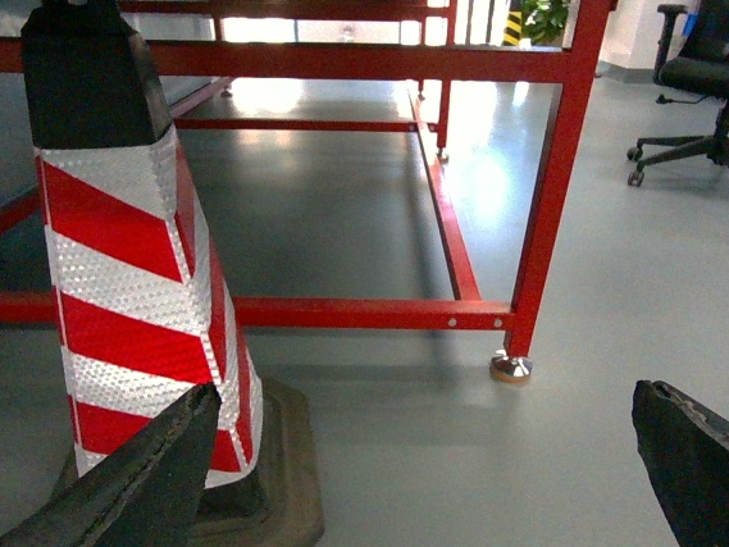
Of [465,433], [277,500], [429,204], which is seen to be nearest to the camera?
[277,500]

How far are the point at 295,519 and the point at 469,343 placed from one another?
50.3cm

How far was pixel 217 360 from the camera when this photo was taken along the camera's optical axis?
0.56m

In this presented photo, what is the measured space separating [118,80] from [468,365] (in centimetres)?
73.5

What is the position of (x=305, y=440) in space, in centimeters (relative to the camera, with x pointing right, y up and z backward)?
(-8.8, -25.0, -76.2)

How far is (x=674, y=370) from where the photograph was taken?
940 millimetres

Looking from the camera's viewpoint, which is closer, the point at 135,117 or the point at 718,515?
the point at 718,515

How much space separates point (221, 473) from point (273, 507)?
0.10m

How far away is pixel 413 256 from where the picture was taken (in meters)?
1.32

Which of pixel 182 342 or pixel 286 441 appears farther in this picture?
pixel 286 441

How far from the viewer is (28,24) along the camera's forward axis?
431 millimetres

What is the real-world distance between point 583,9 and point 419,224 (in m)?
0.92

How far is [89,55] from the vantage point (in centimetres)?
43.4

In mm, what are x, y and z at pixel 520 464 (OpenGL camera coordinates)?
(237, -290, -761)

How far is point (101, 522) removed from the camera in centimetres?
6.3

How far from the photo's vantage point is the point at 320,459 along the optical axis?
76.9 cm

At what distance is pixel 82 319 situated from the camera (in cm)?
50.6

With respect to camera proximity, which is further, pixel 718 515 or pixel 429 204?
pixel 429 204

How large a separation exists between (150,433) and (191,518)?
0.065 ft

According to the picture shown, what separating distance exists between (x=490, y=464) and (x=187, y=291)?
0.52 metres

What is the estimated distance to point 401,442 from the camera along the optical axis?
0.80 meters

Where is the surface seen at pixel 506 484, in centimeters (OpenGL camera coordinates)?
(20.7, -30.8, -72.9)

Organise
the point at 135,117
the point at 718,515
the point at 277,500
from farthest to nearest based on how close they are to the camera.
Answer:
the point at 277,500
the point at 135,117
the point at 718,515
